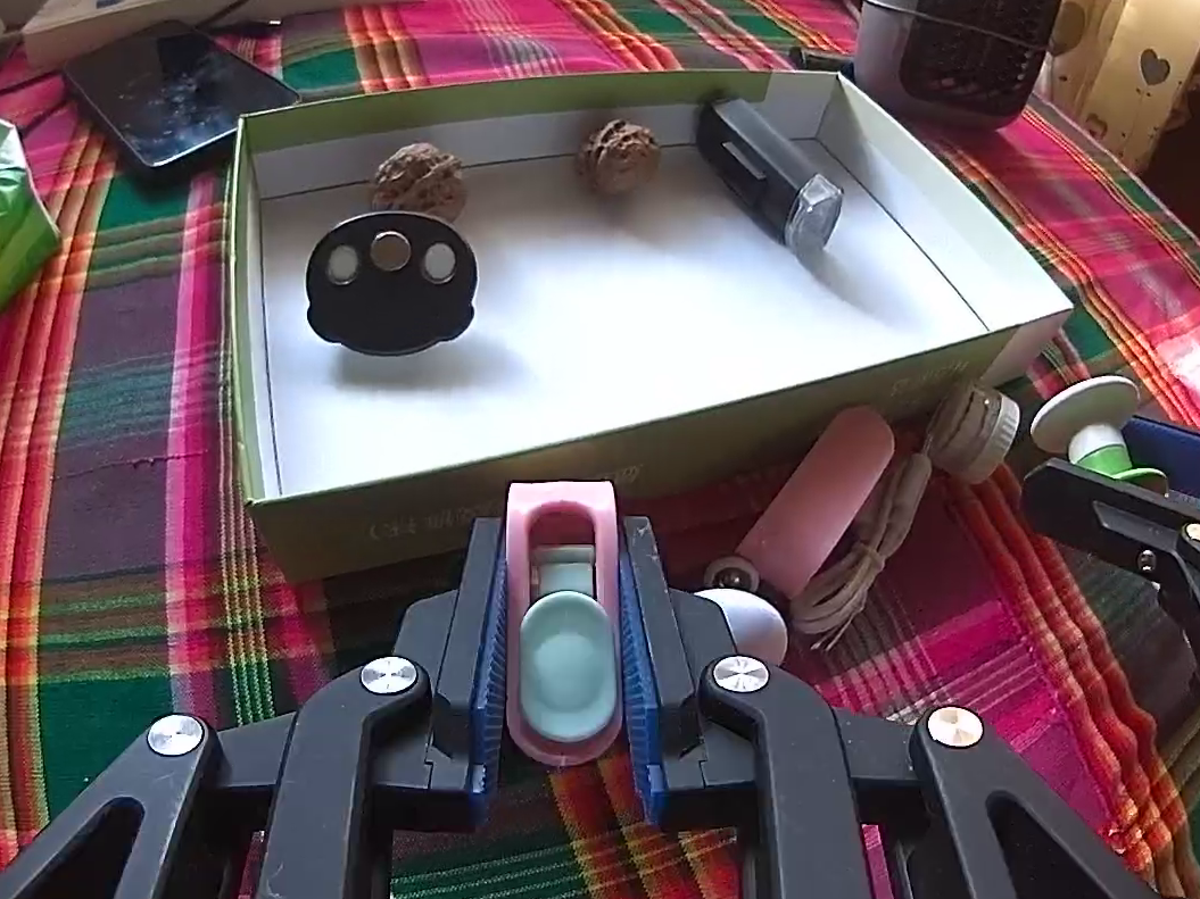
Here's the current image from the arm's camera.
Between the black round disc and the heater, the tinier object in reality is the black round disc.
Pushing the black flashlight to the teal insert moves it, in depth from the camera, closer
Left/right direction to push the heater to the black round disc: left.
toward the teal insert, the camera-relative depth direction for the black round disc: closer
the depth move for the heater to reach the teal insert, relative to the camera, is closer
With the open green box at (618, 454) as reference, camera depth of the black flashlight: farther.
